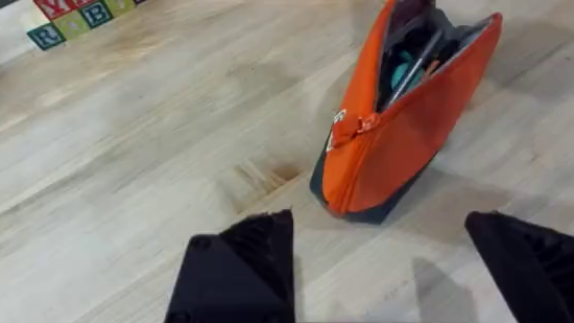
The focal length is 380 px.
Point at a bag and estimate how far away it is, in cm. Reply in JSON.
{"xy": [407, 124], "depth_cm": 30.6}
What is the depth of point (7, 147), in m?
0.398
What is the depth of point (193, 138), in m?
0.394
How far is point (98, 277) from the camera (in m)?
0.343
